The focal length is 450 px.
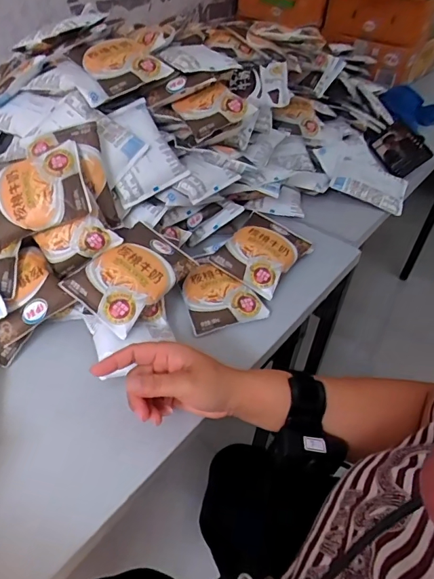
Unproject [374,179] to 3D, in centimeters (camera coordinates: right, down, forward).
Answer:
(27.7, -19.4, 79.1)

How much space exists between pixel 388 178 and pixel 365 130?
0.195 m

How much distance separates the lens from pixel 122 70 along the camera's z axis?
1.961 feet

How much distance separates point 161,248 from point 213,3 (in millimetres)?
1079

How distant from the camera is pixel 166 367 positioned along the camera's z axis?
43.4cm

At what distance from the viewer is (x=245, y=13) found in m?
1.303

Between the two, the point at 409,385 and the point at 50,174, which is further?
the point at 50,174

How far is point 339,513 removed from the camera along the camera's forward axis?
0.335 meters

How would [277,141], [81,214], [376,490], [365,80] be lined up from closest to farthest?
1. [376,490]
2. [81,214]
3. [277,141]
4. [365,80]

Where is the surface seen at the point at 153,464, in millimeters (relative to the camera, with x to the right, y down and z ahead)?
(-61, 167, 431)

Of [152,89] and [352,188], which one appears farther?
[352,188]

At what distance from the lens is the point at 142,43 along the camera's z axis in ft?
2.128

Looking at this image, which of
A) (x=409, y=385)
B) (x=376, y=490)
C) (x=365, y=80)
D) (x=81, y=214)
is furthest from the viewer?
(x=365, y=80)

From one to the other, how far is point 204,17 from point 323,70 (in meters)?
0.674

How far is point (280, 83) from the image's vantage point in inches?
28.38

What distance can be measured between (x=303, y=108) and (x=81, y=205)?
511 millimetres

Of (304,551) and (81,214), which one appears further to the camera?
(81,214)

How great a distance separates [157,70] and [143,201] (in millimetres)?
183

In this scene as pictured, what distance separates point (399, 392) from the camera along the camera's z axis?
18.47 inches

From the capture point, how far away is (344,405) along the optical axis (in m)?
0.456

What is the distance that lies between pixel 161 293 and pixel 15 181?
0.217 metres

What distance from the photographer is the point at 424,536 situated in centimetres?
25.7

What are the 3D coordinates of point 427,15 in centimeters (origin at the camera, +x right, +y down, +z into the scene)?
(50.2, -65.2, 107.1)
